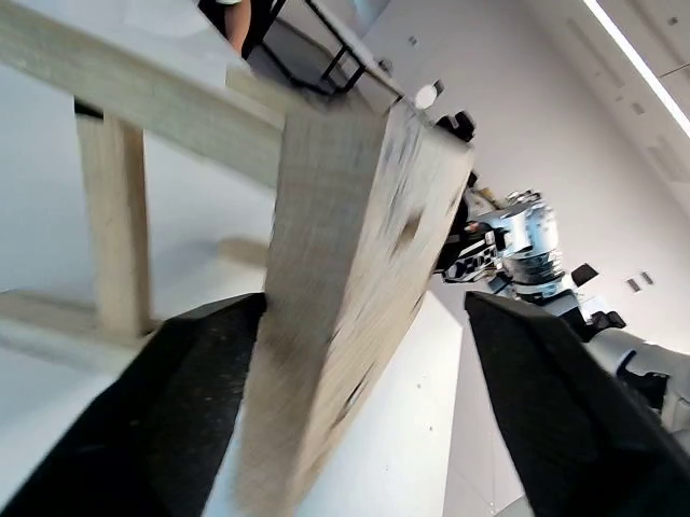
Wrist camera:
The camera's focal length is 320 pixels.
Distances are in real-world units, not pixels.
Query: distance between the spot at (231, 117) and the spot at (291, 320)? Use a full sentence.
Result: The Euclidean distance from the spot at (231, 117) to the spot at (291, 320) measures 0.072m.
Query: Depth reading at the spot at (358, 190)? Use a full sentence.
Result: The camera sees the spot at (358, 190) at a depth of 0.077m.
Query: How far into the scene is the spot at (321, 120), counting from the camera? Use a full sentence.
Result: The photo places the spot at (321, 120) at a depth of 0.075m.
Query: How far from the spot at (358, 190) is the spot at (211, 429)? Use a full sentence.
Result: The spot at (358, 190) lies at a distance from the spot at (211, 429) of about 0.063m.
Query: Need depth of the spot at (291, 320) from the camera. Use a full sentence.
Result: The spot at (291, 320) is at a depth of 0.095m.
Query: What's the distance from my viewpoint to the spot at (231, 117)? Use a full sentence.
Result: Relative to the camera, the spot at (231, 117) sits at a depth of 0.111m.
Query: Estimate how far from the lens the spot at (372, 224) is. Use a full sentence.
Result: The spot at (372, 224) is at a depth of 0.090m.
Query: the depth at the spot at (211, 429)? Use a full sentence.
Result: Relative to the camera, the spot at (211, 429) sits at a depth of 0.071m.
